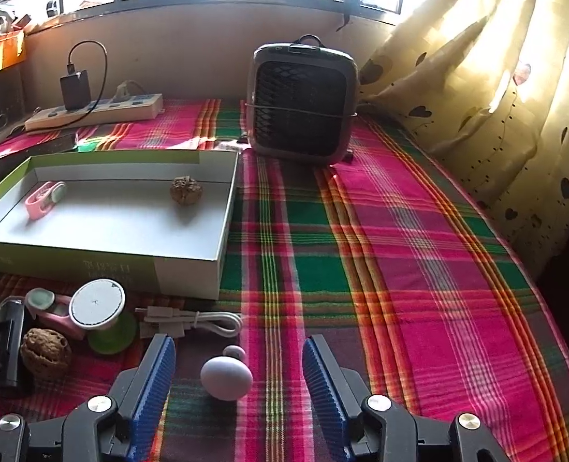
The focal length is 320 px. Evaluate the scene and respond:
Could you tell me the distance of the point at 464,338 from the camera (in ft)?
0.641

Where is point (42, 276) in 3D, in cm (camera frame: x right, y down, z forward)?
(-17.4, 3.0, 18.1)

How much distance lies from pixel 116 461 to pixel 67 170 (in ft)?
1.062

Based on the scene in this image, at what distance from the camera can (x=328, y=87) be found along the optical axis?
0.301 meters

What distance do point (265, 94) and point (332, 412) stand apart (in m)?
0.310

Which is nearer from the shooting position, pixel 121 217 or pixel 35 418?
pixel 35 418

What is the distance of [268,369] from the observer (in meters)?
0.165

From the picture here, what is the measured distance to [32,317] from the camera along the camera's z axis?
14.6cm

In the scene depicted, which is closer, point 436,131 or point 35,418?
point 35,418

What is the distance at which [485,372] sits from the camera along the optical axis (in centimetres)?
17.4

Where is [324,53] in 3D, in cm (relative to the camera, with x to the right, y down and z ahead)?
(4.6, -18.2, 29.0)

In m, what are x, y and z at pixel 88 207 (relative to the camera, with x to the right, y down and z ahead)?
(-0.179, -0.025, 0.255)

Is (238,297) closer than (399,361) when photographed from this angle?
No

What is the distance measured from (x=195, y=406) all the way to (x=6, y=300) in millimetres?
140

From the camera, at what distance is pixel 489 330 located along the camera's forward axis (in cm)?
20.3

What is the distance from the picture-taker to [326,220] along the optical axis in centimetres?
28.2

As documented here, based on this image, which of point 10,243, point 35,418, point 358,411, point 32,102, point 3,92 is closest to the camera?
point 358,411

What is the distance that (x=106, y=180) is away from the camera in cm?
29.3

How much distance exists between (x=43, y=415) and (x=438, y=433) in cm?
18.4

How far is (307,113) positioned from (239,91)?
0.322 metres

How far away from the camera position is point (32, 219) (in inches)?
9.19

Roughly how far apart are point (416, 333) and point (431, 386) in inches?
1.57

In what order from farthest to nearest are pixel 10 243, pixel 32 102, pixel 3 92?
pixel 32 102, pixel 3 92, pixel 10 243
